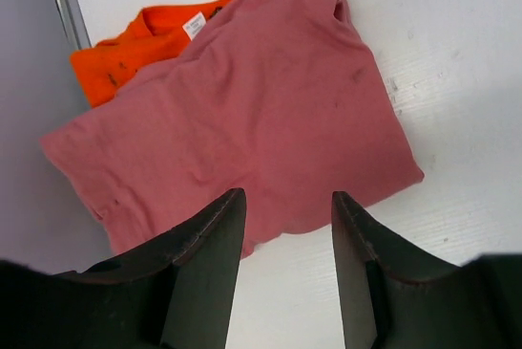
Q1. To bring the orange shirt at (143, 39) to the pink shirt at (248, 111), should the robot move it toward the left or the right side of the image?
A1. Right

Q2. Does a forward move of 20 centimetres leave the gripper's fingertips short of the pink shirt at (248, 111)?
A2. No

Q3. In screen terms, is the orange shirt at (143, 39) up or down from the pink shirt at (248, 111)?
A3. Up

